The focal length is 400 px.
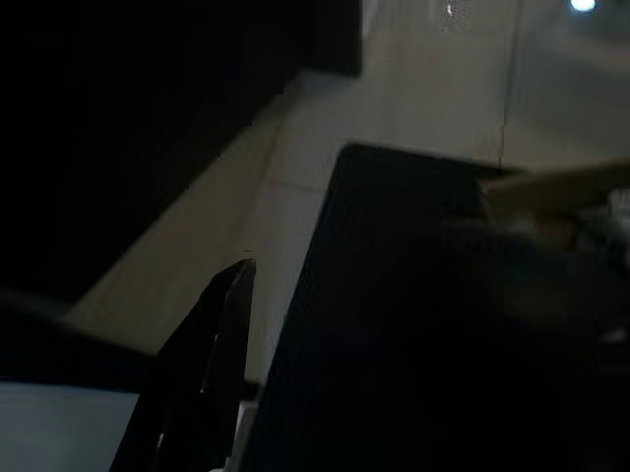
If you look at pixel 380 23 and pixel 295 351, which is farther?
pixel 380 23

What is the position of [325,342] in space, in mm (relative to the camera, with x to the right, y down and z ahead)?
(14, 166, 646)

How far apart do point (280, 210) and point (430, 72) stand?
45.6 cm

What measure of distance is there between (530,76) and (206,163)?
2.355 feet

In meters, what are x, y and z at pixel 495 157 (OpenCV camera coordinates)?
(0.354, -0.166, 0.773)

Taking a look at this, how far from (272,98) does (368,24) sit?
0.274 metres

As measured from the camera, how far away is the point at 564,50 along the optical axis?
85.1cm

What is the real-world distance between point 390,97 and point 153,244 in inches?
23.09

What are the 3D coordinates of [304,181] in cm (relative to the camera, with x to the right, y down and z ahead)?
(-2.4, -12.0, 79.3)

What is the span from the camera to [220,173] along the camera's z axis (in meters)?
0.832

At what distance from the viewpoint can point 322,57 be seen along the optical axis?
34.23 inches

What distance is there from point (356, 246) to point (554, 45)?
648 mm

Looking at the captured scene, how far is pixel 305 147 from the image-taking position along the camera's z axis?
0.825m

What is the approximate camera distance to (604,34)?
86.0cm

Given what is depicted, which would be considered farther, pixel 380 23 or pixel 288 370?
pixel 380 23

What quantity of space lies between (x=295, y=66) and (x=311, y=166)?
269 mm

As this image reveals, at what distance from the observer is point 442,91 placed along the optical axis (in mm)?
836

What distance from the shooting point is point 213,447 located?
76 mm

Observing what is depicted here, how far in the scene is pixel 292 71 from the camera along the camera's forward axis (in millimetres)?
897

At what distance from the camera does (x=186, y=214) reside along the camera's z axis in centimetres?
81.0
